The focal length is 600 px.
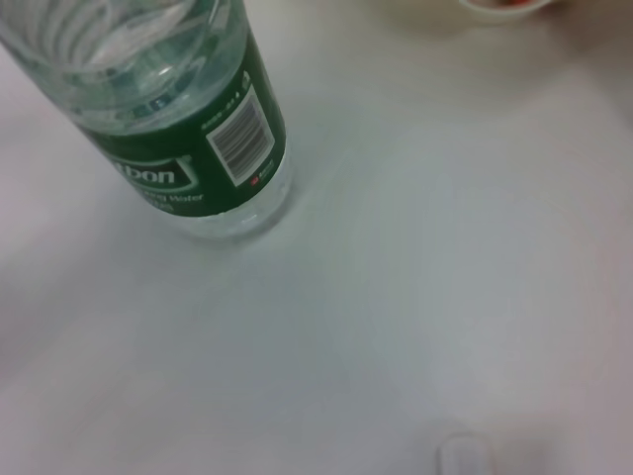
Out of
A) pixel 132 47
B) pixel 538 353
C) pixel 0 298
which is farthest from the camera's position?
pixel 0 298

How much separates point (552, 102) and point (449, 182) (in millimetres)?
53

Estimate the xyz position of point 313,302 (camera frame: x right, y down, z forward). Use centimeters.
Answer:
(-0.4, 2.3, 21.8)

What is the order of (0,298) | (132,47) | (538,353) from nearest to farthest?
(132,47), (538,353), (0,298)

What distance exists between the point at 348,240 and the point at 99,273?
9.8 centimetres

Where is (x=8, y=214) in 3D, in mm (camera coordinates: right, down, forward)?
(-131, -10, 252)

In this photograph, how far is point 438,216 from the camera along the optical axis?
224 millimetres

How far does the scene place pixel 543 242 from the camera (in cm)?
21.5

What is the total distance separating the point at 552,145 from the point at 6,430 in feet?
0.740

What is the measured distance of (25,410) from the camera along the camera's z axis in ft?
0.713

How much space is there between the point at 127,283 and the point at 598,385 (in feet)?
0.560

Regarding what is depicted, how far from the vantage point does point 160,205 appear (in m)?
0.204

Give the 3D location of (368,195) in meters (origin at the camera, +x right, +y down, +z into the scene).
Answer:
(0.018, -0.017, 0.232)

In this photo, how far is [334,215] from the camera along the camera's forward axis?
0.231m

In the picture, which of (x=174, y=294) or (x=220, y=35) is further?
(x=174, y=294)

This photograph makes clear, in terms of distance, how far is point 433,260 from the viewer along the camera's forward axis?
21.8cm

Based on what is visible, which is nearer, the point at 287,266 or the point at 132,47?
the point at 132,47

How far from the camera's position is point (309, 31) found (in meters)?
0.269

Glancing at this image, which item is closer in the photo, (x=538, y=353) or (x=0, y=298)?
(x=538, y=353)

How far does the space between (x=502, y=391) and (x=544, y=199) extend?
2.84 inches

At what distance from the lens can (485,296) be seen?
8.27 inches

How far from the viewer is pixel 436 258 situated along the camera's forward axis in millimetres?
218

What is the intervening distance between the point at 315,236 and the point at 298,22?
0.348 ft
